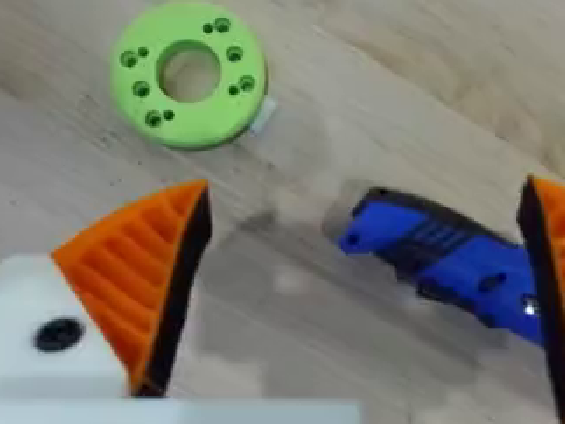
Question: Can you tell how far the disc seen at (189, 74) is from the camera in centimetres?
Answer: 39.6

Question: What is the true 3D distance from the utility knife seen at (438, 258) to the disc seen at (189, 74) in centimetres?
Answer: 18.7

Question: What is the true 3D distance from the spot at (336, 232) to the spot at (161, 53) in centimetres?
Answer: 15.0

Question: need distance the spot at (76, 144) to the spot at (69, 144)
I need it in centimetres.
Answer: 0.4

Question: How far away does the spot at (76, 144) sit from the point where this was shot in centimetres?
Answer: 39.5

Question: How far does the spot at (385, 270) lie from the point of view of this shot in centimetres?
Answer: 40.1

